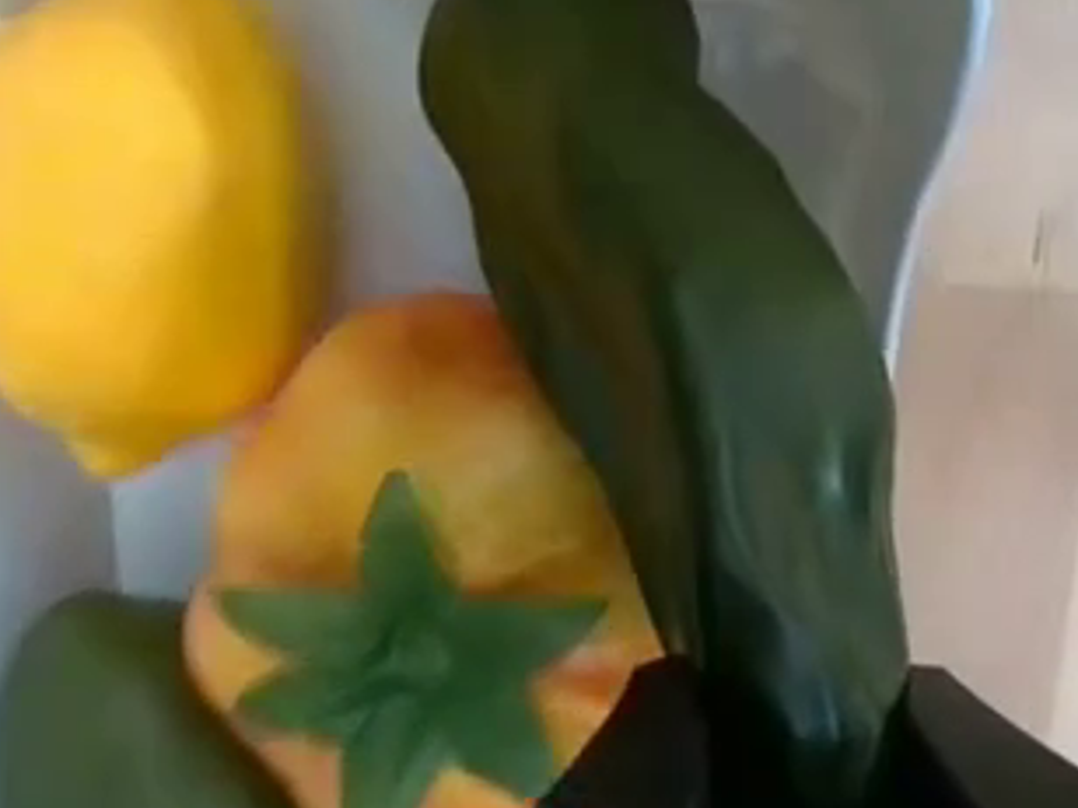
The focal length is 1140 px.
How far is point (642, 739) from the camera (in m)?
0.086
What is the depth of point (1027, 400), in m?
0.186
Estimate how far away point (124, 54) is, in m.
0.140
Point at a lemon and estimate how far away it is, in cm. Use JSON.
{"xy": [117, 197], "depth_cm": 14.2}
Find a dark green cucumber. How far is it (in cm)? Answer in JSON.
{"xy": [677, 362], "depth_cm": 10.0}
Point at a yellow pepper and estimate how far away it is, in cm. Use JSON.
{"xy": [418, 652], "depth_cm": 13.1}
